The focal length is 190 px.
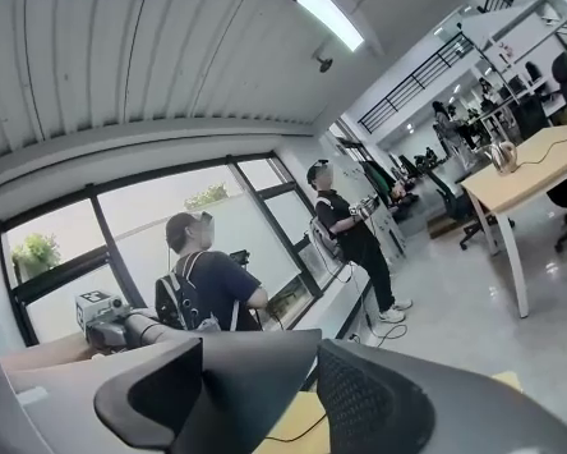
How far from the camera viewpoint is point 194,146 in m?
1.907

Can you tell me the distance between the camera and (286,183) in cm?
294.1

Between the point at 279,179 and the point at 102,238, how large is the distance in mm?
2484

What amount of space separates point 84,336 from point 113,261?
135.8cm

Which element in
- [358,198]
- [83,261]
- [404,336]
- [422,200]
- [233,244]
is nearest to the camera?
[83,261]

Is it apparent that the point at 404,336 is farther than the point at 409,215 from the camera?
No

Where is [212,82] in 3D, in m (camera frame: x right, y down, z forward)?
(-0.661, -1.465, 1.651)

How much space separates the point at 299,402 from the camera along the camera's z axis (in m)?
0.474

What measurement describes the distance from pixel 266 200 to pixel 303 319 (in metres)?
1.540

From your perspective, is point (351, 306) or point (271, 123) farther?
point (271, 123)

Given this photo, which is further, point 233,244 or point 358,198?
point 358,198

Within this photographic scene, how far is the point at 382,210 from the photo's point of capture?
2.908 m

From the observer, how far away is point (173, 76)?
4.293 ft

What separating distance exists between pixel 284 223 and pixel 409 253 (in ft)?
6.489

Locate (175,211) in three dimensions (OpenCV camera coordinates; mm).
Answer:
(-1070, -171, 1766)

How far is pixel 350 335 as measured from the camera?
1.840 meters

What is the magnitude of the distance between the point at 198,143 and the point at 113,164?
2.929 feet

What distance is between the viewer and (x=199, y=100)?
1.743 meters

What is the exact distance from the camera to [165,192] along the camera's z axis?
179.0 cm

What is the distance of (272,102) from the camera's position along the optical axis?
2.522 metres

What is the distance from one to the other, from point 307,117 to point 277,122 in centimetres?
76.3

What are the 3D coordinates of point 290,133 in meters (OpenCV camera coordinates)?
(0.139, -1.565, 3.159)

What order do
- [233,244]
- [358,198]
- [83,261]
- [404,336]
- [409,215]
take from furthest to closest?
[409,215] > [358,198] > [233,244] > [404,336] > [83,261]
